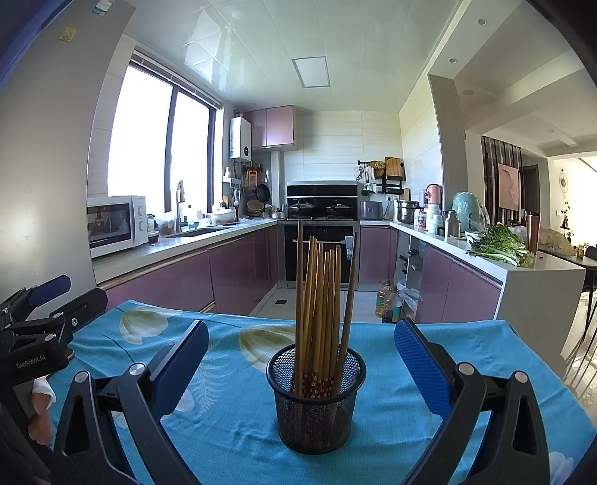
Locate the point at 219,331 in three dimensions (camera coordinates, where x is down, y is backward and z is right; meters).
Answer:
(0.138, -0.400, -0.153)

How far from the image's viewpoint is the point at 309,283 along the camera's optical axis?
0.24 m

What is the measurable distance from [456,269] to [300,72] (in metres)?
2.14

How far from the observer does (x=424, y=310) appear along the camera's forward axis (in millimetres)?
1297

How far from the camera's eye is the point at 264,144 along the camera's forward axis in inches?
104.70

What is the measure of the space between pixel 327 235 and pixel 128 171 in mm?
2031

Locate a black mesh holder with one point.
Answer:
[316, 396]

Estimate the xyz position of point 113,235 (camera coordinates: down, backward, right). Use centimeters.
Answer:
(-10.1, -75.3, -81.5)

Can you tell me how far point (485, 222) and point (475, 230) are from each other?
12.1cm

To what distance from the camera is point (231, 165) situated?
248.6 centimetres

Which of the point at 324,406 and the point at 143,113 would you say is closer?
the point at 324,406

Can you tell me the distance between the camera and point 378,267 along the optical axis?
247.5 cm

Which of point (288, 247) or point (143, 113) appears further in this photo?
point (288, 247)

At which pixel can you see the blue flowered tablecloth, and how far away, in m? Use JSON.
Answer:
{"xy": [231, 418], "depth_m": 0.220}

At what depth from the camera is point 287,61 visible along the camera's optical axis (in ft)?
4.85

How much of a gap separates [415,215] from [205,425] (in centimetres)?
215.9

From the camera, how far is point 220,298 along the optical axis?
1379mm

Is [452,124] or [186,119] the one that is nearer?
[452,124]

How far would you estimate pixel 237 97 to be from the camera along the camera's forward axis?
2.16 m
